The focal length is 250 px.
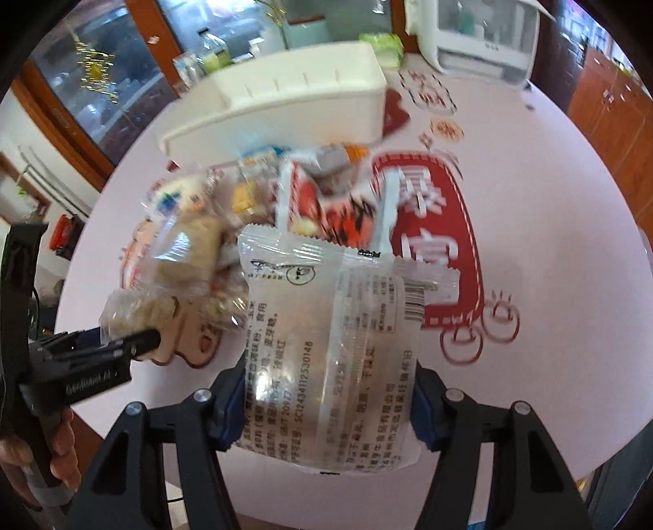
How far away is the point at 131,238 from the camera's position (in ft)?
0.968

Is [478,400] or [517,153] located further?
[517,153]

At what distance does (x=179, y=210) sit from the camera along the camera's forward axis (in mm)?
223

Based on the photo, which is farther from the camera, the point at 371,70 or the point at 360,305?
the point at 371,70

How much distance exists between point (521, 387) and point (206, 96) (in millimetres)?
617

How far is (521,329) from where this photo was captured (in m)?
0.172

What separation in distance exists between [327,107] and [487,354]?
283mm

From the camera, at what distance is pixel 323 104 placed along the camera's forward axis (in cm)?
21.5

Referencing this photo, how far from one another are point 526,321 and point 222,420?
0.795 ft

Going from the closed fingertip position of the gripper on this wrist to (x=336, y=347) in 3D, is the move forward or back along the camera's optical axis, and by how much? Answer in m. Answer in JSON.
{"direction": "back", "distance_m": 0.046}

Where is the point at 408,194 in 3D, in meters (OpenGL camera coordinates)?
(0.085, 0.090, -0.240)

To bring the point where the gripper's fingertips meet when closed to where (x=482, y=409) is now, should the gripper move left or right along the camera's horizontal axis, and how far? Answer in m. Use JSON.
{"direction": "right", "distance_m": 0.052}

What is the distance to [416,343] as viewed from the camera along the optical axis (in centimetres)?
8.5

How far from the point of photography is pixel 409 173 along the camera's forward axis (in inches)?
9.87

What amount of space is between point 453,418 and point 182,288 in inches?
8.45

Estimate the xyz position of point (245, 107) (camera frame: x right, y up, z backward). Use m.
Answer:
(-0.089, 0.190, -0.214)

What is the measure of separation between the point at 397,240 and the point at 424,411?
17.5cm

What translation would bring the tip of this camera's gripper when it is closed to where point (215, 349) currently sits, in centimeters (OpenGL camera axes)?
(-10.5, -2.8, -8.1)

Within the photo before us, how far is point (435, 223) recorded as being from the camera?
22.3 cm

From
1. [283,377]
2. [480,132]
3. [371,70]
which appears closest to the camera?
[283,377]

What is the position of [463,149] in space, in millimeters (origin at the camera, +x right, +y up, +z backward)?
(177, 170, -256)

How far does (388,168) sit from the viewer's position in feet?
0.843

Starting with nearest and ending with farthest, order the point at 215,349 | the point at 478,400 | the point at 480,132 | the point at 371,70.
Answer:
the point at 478,400
the point at 215,349
the point at 480,132
the point at 371,70

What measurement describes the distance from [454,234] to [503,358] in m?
0.124

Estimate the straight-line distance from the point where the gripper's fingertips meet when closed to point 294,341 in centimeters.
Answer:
4.8

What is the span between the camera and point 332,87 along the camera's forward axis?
358 mm

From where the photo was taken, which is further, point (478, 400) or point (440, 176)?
point (440, 176)
